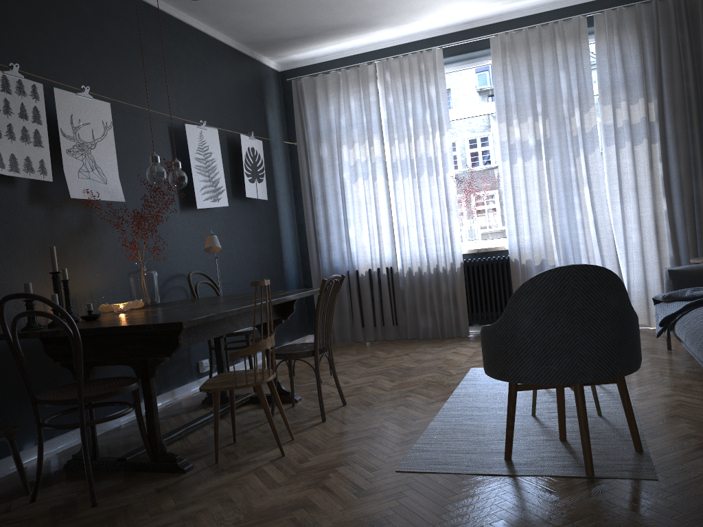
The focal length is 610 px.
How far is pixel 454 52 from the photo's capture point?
19.4 ft

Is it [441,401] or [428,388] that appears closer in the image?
[441,401]

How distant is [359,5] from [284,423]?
3561mm

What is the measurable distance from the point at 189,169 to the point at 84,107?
1.20 metres

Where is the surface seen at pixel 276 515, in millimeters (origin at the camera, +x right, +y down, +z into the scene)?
(-279, 899, 2257)

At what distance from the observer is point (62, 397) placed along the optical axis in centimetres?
264

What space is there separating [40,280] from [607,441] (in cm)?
305

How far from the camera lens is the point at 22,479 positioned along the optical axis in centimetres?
275

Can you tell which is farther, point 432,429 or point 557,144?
point 557,144

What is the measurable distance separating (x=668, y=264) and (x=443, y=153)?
7.22 feet

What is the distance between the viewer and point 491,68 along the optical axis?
6008 millimetres

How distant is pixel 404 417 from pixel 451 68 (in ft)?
13.2

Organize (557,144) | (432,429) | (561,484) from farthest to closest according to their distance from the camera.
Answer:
(557,144)
(432,429)
(561,484)

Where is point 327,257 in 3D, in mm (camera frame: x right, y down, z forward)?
(-246, -162, 6321)

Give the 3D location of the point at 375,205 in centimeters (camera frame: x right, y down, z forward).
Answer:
(24, -68, 609)

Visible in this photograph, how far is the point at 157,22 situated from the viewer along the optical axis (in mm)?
4638

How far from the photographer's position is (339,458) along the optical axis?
2.81m

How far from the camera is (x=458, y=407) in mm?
3430

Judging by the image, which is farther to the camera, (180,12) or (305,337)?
(305,337)

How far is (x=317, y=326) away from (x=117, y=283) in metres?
1.46

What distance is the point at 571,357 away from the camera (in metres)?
2.29

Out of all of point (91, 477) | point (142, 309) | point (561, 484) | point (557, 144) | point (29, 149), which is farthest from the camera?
point (557, 144)

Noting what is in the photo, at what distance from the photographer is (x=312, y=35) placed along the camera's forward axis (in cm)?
572
